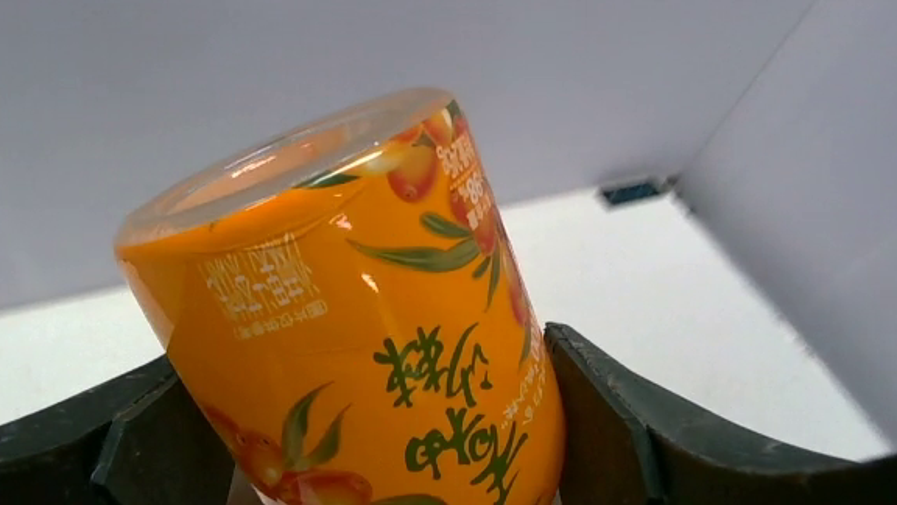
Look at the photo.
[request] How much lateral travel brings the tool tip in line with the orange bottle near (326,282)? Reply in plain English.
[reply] Looks like 0.7 cm left.
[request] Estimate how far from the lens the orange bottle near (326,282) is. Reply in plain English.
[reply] Depth: 8.0 cm.
